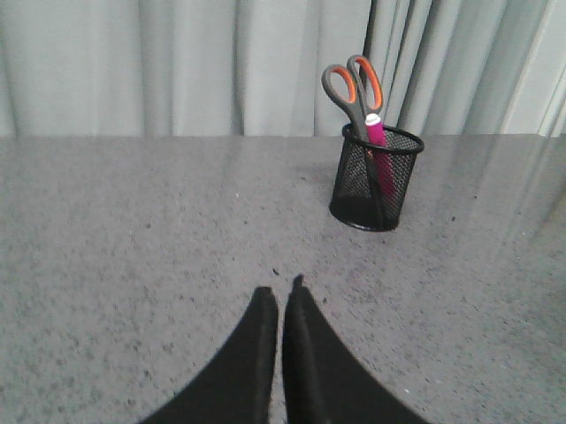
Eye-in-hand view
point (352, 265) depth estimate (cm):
41.3
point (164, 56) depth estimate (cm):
58.4
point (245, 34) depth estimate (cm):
62.6
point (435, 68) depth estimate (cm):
81.4
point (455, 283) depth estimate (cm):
41.1
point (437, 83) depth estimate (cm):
83.4
